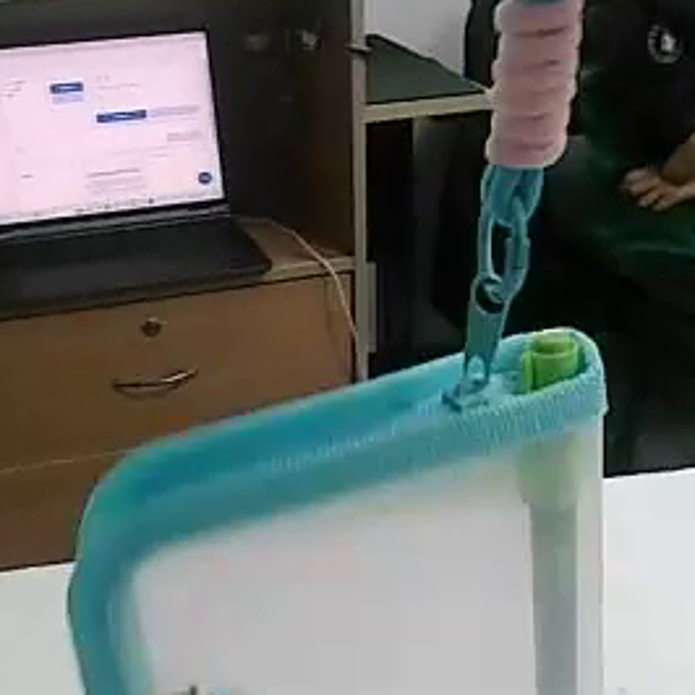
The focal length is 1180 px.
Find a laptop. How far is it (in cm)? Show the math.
Location: (90, 152)
Edges: (91, 42), (120, 289)
Span in pixels = √((120 - 91)² + (289 - 42)²) = 249 px
Real span ≈ 30.6 cm
Distance = focal length · real span / span in pixels = 1180 · 30.6 / 249 = 145.0 cm
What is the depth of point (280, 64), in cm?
145.2
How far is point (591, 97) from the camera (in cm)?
180.4
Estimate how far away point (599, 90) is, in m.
1.780
